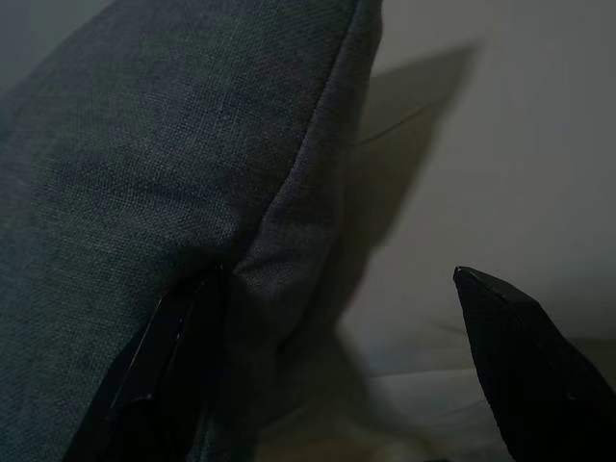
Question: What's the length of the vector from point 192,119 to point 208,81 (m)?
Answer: 0.011 m

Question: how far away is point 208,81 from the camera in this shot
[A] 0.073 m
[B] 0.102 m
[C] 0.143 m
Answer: [B] 0.102 m

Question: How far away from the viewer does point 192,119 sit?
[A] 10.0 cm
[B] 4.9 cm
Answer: [A] 10.0 cm

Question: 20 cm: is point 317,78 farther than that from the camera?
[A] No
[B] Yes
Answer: [A] No

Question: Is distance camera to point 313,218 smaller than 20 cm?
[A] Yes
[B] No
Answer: [A] Yes

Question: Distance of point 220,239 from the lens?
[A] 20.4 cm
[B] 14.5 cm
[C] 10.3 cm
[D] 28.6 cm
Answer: [C] 10.3 cm

